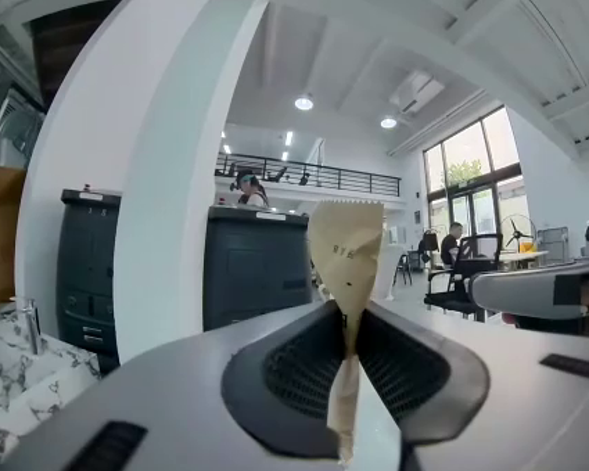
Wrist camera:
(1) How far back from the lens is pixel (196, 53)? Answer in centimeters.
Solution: It's about 57.3cm away.
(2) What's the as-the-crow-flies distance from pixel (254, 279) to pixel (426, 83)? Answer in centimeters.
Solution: That's roughly 601.7cm.
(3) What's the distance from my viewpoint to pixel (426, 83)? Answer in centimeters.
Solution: About 374.4cm.
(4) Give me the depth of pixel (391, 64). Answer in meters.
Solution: About 3.722m from the camera.
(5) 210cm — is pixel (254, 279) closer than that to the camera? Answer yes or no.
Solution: Yes
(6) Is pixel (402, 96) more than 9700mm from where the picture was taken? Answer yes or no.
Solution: No
